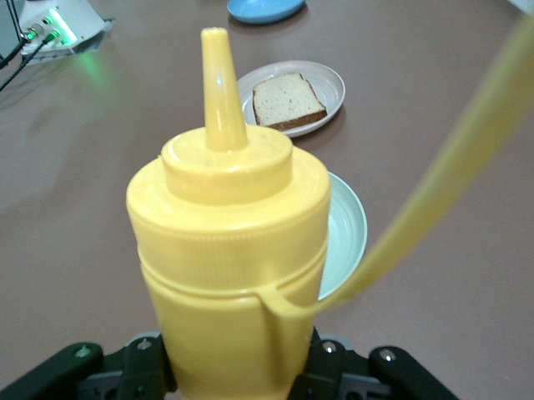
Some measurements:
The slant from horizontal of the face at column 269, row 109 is 1 deg.
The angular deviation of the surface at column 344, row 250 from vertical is 70 deg.
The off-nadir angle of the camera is 39 deg.
